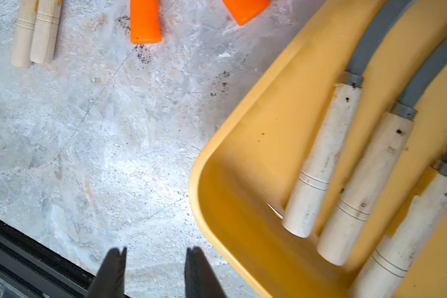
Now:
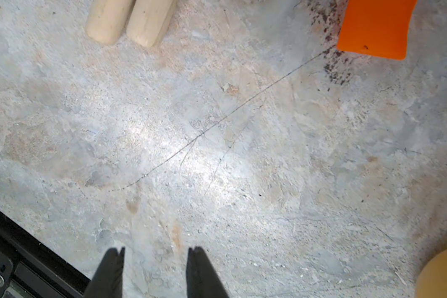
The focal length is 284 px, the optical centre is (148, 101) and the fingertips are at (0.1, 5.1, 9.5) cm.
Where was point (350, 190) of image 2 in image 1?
[171, 125]
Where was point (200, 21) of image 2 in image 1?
[72, 45]
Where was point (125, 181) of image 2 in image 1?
[51, 157]
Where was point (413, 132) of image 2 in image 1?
[189, 81]
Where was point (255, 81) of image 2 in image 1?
[107, 72]
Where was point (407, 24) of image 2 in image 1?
[160, 22]
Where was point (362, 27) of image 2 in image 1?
[137, 28]
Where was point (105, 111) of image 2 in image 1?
[33, 112]
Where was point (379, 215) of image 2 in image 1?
[190, 137]
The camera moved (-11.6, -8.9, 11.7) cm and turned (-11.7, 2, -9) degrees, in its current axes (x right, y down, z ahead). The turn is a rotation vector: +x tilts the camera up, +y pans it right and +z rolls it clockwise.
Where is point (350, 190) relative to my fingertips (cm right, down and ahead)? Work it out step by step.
Same point in image 1: (171, 125)
Lens distortion: small
Corrected for the turn = (171, 125) rotated by (11.7, -2, 9) degrees = (162, 70)
Parallax in x = 162 - 350 = -188 px
Pixels from centre = 162 - 148 = 14 px
Depth = (focal length * move right - pixels from centre * move ahead) / parallax = (284 * (-11.6) - 14 * 11.7) / (-188) = (-3294.4 - 163.8) / (-188) = -3458.2 / (-188) = 18.4 cm
Right of the camera ~ 13.1 cm
Down from the camera ~ 5.4 cm
From the fingertips = (right, down, depth) - fingertips = (13.1, 5.4, 18.4) - (0.1, 5.1, 9.5) = (13.0, 0.3, 8.9) cm
Between the fingers? no
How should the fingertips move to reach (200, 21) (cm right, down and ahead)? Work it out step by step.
Same point in image 1: (72, 45)
Lens distortion: small
Corrected for the turn = (72, 45) rotated by (11.7, -2, 9) degrees = (71, -33)
Parallax in x = 71 - 200 = -129 px
Pixels from centre = 71 - 148 = -77 px
Depth = (focal length * move right - pixels from centre * move ahead) / parallax = (284 * (-11.6) - (-77) * 11.7) / (-129) = (-3294.4 - (-900.9)) / (-129) = -2393.5 / (-129) = 18.6 cm
Right of the camera ~ 3.4 cm
Down from the camera ~ -4.9 cm
From the fingertips = (right, down, depth) - fingertips = (3.4, -4.9, 18.6) - (0.1, 5.1, 9.5) = (3.3, -10.0, 9.1) cm
Between the fingers? no
